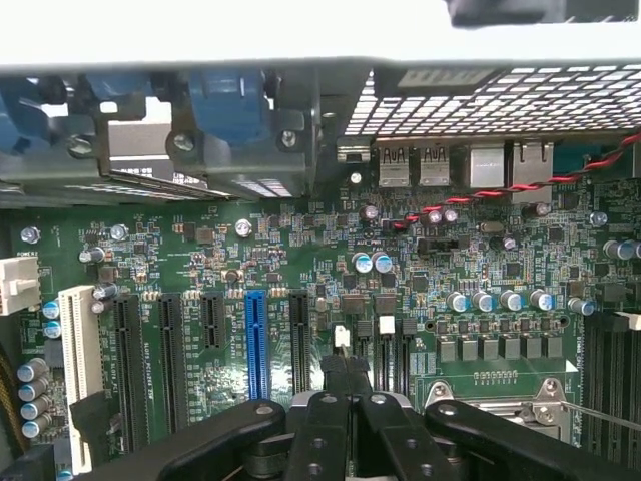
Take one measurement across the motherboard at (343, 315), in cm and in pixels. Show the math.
Physical span ≈ 29.0 cm
Edges: (23, 344), (618, 291)
Span in pixels = √((618 - 23)² + (344 - 291)²) = 597 px
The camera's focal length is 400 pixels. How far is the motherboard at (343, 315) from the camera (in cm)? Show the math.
Distance = focal length · physical span / span in pixels = 400 · 29.0 / 597 = 19.4 cm
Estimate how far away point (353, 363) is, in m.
0.15
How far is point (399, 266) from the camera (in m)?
0.19
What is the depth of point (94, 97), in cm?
7.5
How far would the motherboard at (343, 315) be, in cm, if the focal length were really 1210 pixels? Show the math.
Distance = focal length · physical span / span in pixels = 1210 · 29.0 / 597 = 58.8 cm
